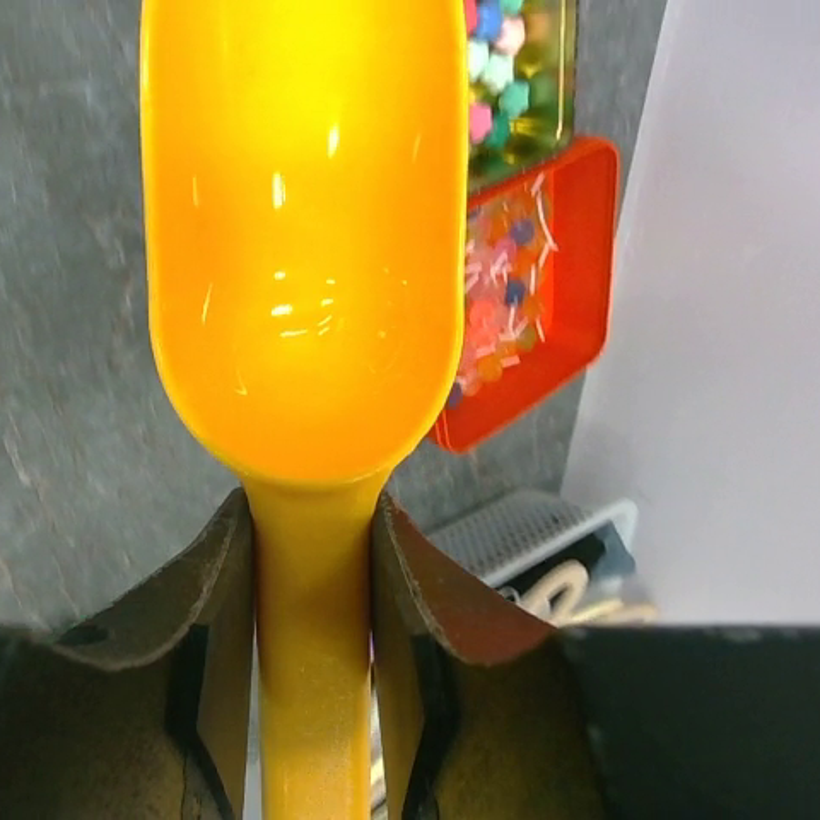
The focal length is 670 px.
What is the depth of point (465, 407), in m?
0.534
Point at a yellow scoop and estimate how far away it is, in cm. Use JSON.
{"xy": [301, 240], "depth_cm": 13.7}
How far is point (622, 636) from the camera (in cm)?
3.4
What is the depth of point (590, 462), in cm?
70.9
